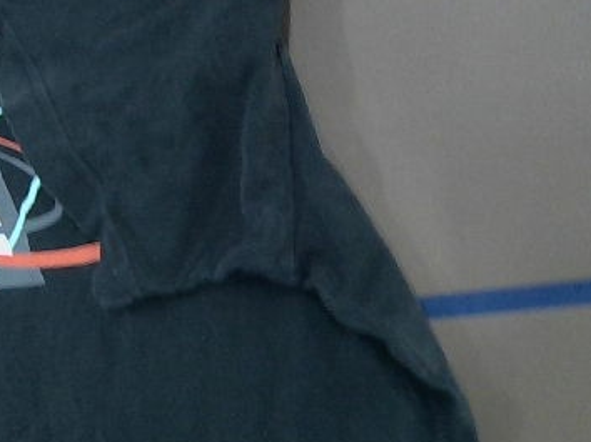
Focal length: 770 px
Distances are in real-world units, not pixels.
Determine the distance from the spot at (484,14) to the spot at (386,384). Roughly is fine. About 0.15m.
how far is it the spot at (219,226) to the spot at (259,434)
Roughly is fine. Roughly 0.09m in a straight line.
Give me the range from the camera to the spot at (538,119). Roughly is fine. 0.30m from the camera.
Is the spot at (563,334) less than 0.1m out from the lens? (yes/no) No.
What is the depth value of the spot at (259,434)? Roughly is fine. Around 0.34m.
